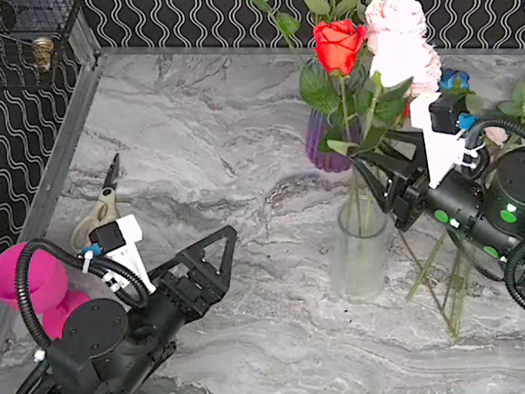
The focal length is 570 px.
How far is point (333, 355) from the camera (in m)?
0.839
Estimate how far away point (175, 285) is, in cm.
60.7
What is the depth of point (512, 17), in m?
1.196
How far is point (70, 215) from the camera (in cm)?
98.5
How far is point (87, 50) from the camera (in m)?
1.227
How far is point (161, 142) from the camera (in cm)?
107.8
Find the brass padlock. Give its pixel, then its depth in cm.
(42, 45), 83.0 cm
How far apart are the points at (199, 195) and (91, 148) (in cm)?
23.7
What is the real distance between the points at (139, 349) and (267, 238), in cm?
41.1
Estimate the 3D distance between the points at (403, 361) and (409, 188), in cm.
39.7
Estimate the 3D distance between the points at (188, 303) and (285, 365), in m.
0.286
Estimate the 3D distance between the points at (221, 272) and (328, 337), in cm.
29.9
